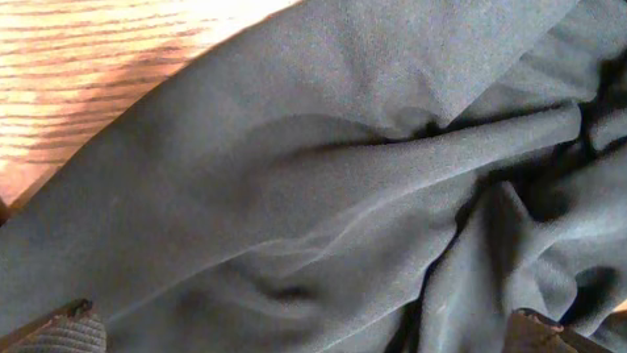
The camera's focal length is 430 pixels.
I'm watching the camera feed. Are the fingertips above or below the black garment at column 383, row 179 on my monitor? Below.
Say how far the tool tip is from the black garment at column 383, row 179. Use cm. Approximately 9.4 centimeters.
